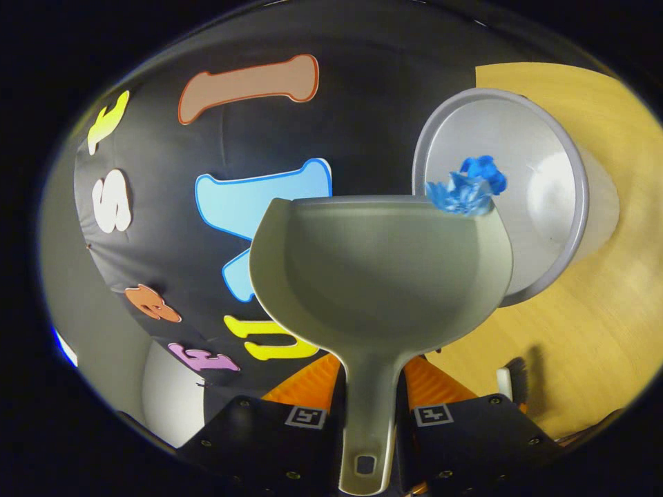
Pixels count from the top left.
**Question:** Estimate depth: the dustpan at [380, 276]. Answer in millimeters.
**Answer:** about 168 millimeters

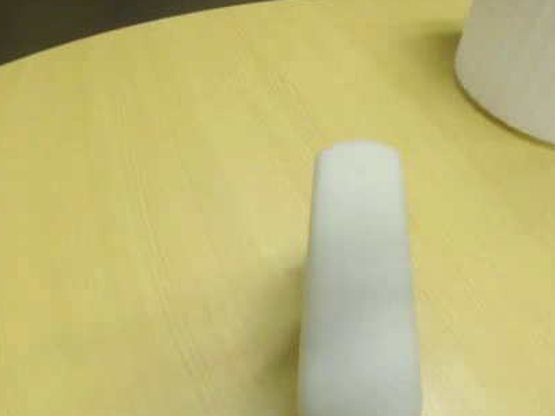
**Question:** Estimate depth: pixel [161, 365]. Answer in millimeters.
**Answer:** about 230 millimeters

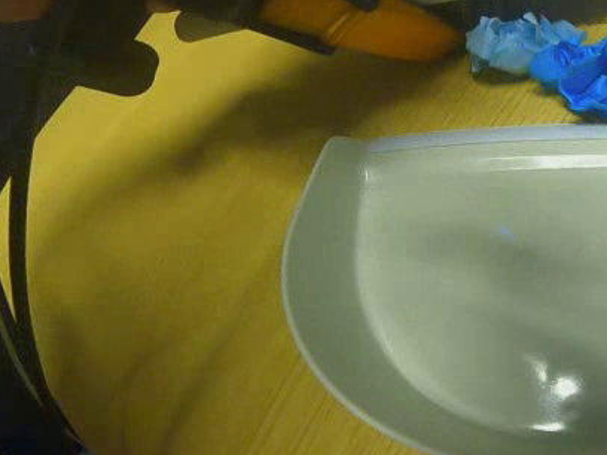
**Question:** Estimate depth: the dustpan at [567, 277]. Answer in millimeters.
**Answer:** about 152 millimeters

